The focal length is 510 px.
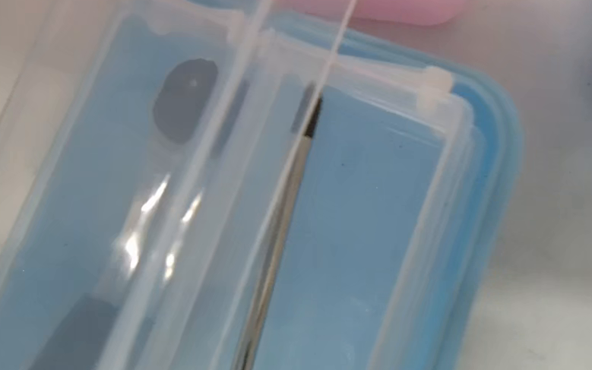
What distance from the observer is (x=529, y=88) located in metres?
0.217

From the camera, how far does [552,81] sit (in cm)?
21.4

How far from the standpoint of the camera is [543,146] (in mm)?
212

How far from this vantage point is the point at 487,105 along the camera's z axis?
0.151 m

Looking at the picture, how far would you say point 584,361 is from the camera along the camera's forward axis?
0.195 metres

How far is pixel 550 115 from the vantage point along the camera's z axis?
8.36 inches

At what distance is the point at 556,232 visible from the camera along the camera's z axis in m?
0.205

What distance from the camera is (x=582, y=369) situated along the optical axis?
19.4cm

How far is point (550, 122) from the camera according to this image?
8.35 inches
